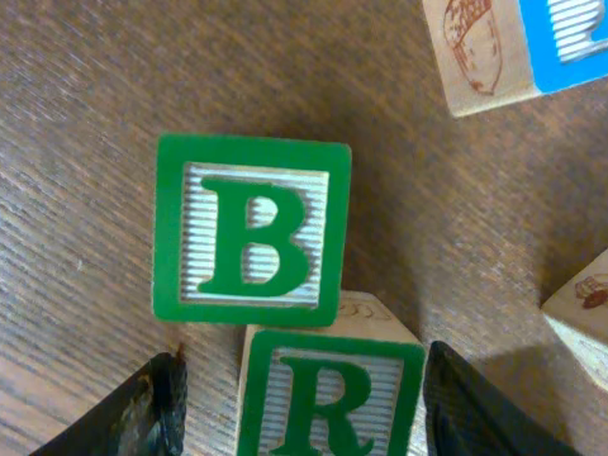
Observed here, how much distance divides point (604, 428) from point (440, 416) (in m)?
0.068

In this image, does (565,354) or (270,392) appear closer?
(270,392)

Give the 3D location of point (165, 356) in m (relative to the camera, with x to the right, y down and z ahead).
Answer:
(-0.030, 0.028, 0.088)

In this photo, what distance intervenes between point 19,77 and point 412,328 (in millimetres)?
108

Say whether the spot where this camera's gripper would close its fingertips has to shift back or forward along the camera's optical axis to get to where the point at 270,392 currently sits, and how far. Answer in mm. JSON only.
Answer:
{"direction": "back", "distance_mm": 26}

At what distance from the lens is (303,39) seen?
0.306ft

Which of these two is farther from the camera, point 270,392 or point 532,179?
point 532,179

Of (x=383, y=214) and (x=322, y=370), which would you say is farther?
(x=383, y=214)

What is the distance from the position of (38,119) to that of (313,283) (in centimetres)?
7.2

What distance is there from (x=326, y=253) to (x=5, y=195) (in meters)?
0.075

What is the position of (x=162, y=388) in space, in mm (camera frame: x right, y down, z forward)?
(-28, 32, 80)

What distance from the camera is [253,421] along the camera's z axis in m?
0.070

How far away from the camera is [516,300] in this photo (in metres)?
0.107

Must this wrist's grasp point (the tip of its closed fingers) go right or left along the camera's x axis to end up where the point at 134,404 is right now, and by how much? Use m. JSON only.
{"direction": "left", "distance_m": 0.025}

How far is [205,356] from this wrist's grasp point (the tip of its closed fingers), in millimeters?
20

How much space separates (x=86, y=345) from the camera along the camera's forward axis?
3.77 inches

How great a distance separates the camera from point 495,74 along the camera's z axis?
7.7 cm

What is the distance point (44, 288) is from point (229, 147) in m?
0.063

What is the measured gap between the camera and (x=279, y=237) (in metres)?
0.066

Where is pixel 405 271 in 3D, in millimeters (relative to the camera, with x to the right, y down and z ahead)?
(25, 11, 102)

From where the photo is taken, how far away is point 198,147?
6.3 cm

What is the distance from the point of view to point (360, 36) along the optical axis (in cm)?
9.5

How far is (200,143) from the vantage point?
0.207 ft

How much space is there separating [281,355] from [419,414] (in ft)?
0.186

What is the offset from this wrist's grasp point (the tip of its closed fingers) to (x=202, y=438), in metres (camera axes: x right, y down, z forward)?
(-0.021, 0.019, 0.007)
